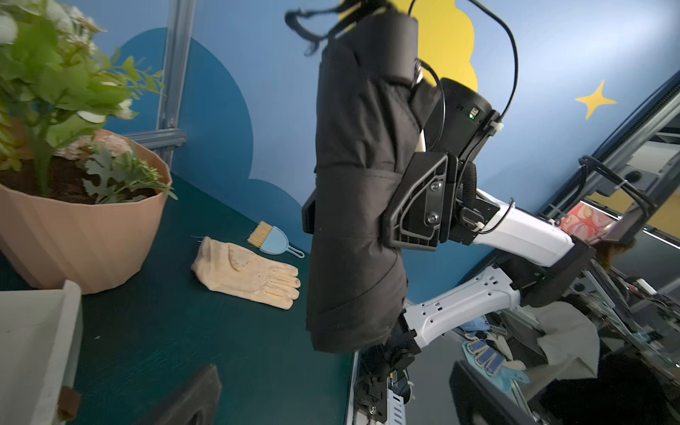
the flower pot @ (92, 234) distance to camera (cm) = 29.3
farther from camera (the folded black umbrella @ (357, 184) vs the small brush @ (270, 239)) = small brush
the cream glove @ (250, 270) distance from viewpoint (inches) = 21.1
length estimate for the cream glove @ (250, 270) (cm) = 22.8
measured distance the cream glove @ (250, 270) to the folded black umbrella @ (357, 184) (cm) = 47.8
